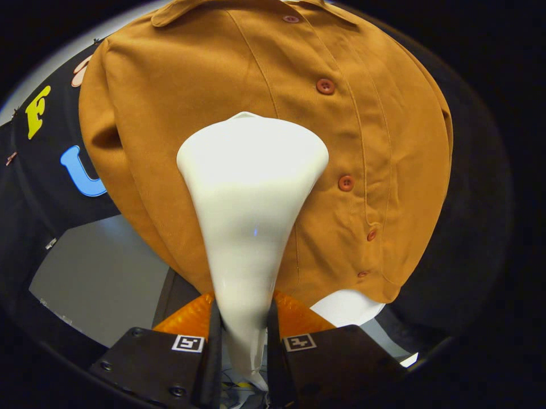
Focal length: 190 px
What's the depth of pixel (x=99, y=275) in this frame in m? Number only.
0.165
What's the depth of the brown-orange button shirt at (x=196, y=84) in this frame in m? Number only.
0.105
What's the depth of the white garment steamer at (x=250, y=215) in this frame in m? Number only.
0.110
